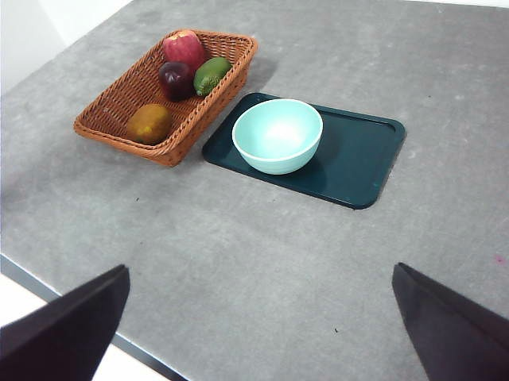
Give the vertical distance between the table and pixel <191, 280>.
0.0 inches
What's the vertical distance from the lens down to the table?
14.8 inches
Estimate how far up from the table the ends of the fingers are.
10.4 inches
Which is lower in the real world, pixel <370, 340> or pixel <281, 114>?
pixel <370, 340>
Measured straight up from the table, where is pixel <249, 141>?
1.4 inches
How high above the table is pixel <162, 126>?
1.4 inches
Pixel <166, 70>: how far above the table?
2.6 inches
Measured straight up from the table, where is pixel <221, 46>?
1.8 inches
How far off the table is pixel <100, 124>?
1.4 inches
